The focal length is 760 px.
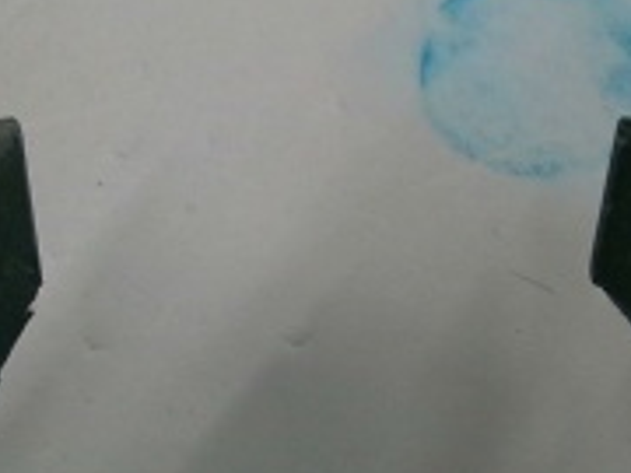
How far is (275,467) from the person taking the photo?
0.118 meters

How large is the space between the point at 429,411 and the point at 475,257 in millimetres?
27

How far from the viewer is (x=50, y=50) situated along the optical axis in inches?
6.60

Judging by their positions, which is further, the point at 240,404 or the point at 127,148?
the point at 127,148

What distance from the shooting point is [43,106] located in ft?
0.526

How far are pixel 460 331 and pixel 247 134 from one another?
5.6cm

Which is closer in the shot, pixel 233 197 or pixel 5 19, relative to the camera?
pixel 233 197

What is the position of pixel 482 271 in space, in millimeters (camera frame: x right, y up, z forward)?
(27, -6, 127)

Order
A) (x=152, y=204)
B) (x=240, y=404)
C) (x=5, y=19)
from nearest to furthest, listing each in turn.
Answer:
(x=240, y=404) < (x=152, y=204) < (x=5, y=19)

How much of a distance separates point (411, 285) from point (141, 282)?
0.048 metres

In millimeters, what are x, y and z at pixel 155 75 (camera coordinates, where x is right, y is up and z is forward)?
(-34, 34, 159)

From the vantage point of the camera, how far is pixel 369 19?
0.510 ft

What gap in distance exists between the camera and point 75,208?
147mm

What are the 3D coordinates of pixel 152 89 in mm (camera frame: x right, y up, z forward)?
(-34, 31, 157)

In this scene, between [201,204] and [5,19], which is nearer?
[201,204]

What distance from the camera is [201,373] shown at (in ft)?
0.418

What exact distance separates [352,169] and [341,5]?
4.0 cm

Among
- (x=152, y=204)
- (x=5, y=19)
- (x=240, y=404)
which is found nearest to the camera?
(x=240, y=404)

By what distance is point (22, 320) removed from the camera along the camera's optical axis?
0.098 metres

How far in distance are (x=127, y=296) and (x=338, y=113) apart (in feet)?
0.171

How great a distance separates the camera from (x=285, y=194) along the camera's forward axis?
0.459 ft

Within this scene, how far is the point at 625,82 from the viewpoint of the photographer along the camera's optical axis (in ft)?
0.453
